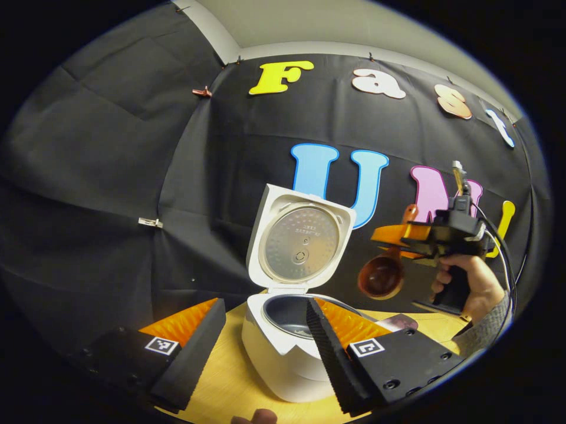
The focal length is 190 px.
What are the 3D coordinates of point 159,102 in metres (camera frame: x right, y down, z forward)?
(-0.459, -0.488, 0.487)

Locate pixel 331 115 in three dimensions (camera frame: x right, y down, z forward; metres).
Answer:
(0.192, -0.416, 0.616)

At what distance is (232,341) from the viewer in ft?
1.076

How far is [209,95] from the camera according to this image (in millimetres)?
738

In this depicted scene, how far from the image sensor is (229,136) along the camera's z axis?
71.4 cm

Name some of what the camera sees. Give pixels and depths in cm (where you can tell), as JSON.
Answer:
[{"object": "table", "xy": [233, 377]}, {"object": "white rice cooker", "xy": [275, 353], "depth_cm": 18.1}, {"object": "dark inner pot", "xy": [292, 309], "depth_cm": 40.2}]

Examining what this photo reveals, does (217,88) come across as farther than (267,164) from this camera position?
Yes

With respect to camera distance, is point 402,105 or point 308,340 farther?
point 402,105

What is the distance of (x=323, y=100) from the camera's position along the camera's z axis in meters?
0.631

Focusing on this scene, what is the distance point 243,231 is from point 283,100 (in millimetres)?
639

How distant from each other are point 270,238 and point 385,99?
2.516ft

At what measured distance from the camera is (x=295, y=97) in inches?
26.08

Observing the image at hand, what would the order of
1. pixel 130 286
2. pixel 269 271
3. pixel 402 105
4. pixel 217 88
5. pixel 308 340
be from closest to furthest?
pixel 308 340, pixel 269 271, pixel 130 286, pixel 402 105, pixel 217 88

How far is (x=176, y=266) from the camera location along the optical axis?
642 mm

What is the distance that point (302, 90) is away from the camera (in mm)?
659

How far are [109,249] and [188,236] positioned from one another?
1.085 feet

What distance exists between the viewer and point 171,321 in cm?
8.6

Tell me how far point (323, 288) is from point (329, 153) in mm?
546
